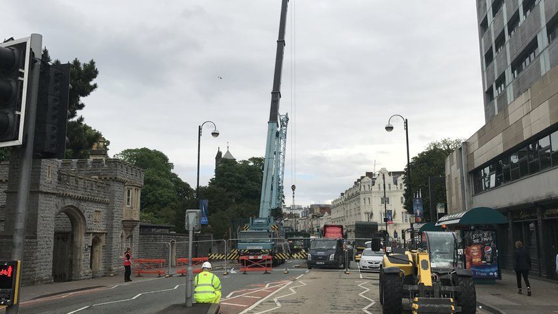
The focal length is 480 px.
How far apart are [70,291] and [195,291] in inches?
439

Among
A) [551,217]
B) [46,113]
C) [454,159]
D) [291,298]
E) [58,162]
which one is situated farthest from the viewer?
[454,159]

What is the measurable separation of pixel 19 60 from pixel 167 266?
3379cm

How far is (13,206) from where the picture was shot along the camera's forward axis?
865 inches

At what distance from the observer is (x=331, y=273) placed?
2677 centimetres

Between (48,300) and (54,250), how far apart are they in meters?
10.3

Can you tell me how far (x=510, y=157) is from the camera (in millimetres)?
25976

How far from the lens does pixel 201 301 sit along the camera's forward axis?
1182 centimetres

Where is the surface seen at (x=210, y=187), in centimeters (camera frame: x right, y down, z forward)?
(-965, 439, 6881)

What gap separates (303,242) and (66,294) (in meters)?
32.8

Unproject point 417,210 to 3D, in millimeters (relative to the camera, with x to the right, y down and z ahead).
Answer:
(9532, 3653, 33184)

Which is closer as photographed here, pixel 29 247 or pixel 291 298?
pixel 291 298

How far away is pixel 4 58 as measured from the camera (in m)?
4.88

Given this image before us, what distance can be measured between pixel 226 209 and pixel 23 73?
2417 inches

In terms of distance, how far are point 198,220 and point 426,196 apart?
51681 mm

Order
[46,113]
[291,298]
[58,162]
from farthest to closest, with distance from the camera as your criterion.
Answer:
1. [58,162]
2. [291,298]
3. [46,113]

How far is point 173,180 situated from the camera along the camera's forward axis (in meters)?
75.1

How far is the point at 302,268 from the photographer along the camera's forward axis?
33.4 m

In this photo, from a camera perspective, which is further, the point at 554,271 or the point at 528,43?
the point at 528,43

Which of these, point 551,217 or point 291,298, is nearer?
point 291,298

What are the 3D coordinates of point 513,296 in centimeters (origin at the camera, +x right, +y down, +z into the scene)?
(778, 463, 1596)

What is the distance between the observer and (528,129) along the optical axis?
2240 centimetres

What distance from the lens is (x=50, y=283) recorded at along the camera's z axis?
926 inches
